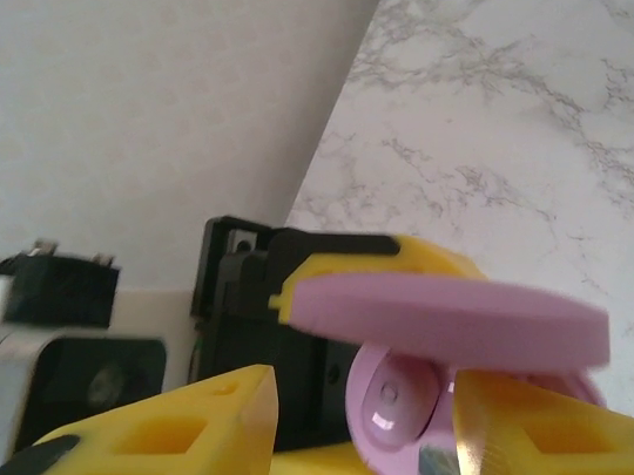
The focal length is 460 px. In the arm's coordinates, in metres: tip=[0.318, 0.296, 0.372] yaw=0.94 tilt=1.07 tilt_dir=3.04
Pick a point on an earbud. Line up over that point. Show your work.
Earbud: pixel (400, 400)
Where the gripper would land: (412, 389)
Error right in the picture ≈ -0.003 m
Error up in the picture ≈ -0.002 m
Picture right, in the arm's axes = (cos(yaw), sin(yaw)) = (cos(0.94), sin(0.94)) = (0.590, 0.808)
Picture up, in the arm's axes = (-sin(yaw), cos(yaw)) = (-0.808, 0.590)
Move = error right × picture right + error up × picture up = -0.003 × (0.590, 0.808) + (-0.002) × (-0.808, 0.590) = (0.000, -0.004) m
Target = tip + move = (0.318, 0.296) + (0.000, -0.004) = (0.318, 0.292) m
Distance to move = √(0.000² + (-0.004)²) = 0.004 m
Lined up to begin with (within 0.02 m)? 0.004 < 0.02, so yes
